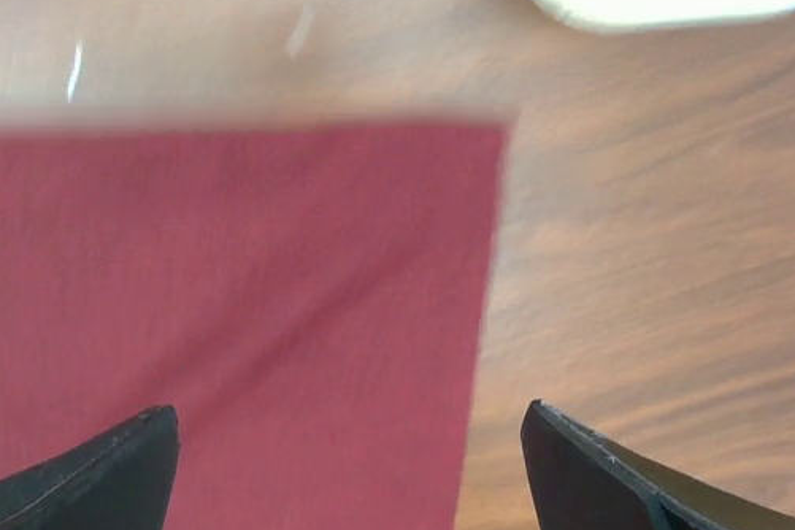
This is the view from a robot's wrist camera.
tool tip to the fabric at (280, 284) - 136 millimetres
